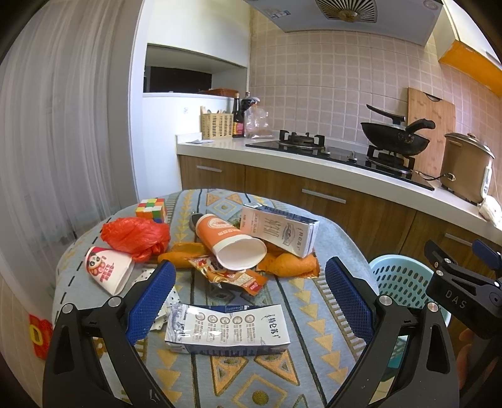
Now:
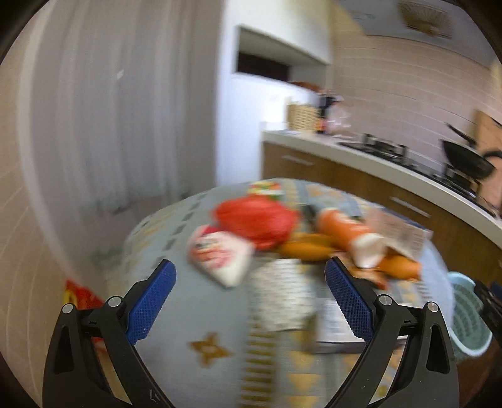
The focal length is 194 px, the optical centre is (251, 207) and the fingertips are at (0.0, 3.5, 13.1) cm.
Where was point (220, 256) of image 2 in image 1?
[103, 270]
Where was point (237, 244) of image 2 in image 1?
[118, 259]
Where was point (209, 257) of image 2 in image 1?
[97, 272]
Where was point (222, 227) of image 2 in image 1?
[109, 246]
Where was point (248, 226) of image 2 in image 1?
[124, 243]
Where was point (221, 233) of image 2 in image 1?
[106, 251]
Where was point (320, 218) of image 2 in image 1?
[197, 226]
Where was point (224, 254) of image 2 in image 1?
[106, 268]
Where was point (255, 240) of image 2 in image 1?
[133, 254]
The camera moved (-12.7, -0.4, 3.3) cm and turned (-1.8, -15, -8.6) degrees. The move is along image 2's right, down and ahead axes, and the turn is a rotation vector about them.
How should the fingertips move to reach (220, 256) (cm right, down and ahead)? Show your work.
In image 1: (103, 270)
Lens distortion: too large to triangulate
Depth by eye ≈ 23.5 cm
Right of the camera ≈ -4.0 cm
Down from the camera ≈ 6.1 cm
Offset = (right, down, depth) − fingertips = (-4.0, 6.1, 23.5) − (0.0, 3.5, 13.1) = (-4.0, 2.6, 10.4) cm
Is that point where the fingertips would close? no
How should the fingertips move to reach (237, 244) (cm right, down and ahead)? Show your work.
In image 1: (118, 259)
Lens distortion: too large to triangulate
Depth by eye ≈ 25.9 cm
Right of the camera = (x − centre x) × depth / focal length = (237 − 251) × 25.9 / 194 = -1.9 cm
Down from the camera = (y − centre y) × depth / focal length = (244 − 207) × 25.9 / 194 = 4.9 cm
Offset = (right, down, depth) − fingertips = (-1.9, 4.9, 25.9) − (0.0, 3.5, 13.1) = (-1.9, 1.4, 12.8) cm
Is that point where the fingertips would close? no
